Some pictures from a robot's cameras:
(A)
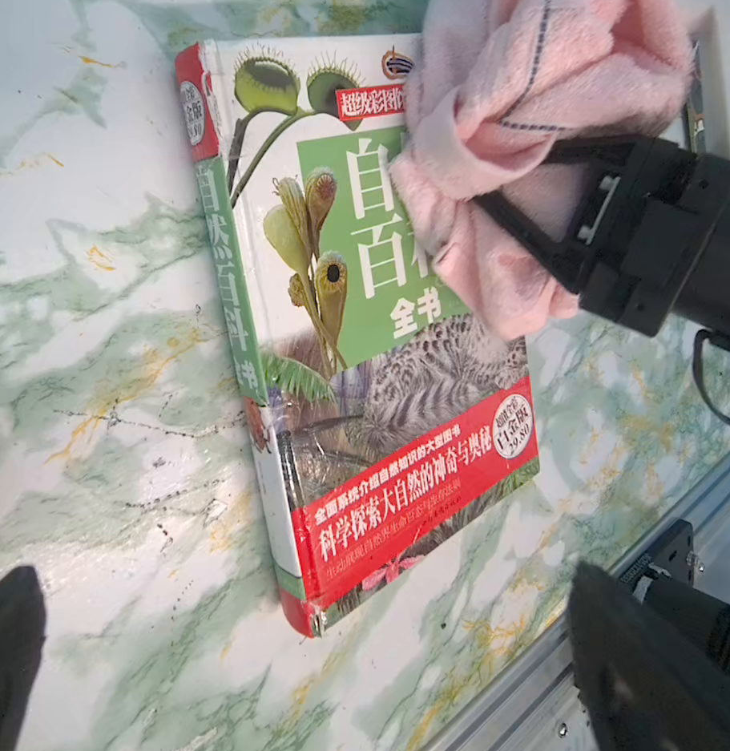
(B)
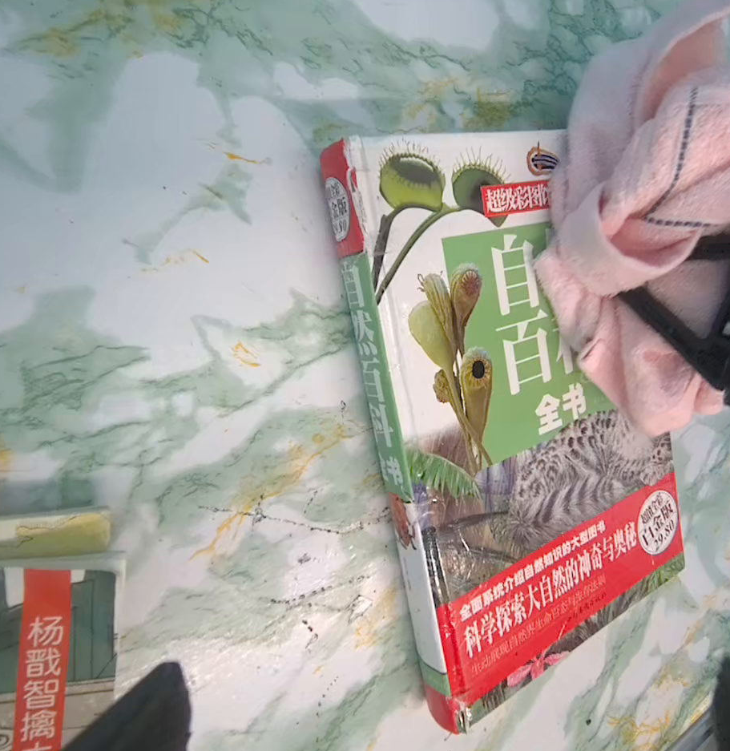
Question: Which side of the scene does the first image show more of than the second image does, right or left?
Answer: Right

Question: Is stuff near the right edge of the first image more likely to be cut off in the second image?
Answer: Yes

